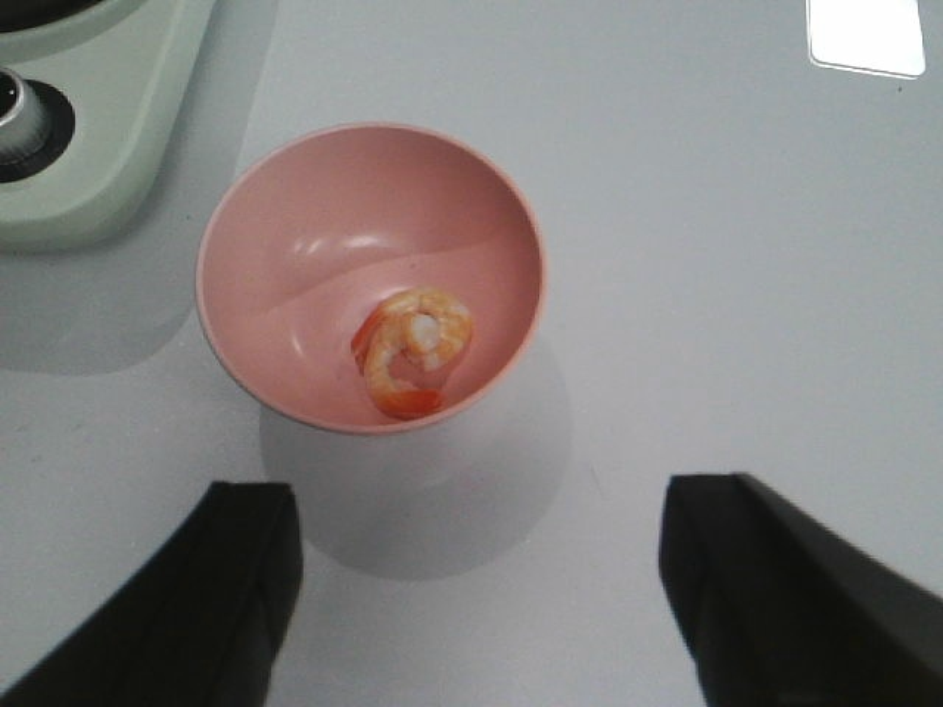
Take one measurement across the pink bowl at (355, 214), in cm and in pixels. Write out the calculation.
Physical size ~ 13.4 cm
Edges: (196, 279), (544, 279)
Size in the image = 544 - 196 = 348 px
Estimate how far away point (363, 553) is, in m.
0.300
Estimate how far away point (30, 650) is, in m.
0.282
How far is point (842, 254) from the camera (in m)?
0.363
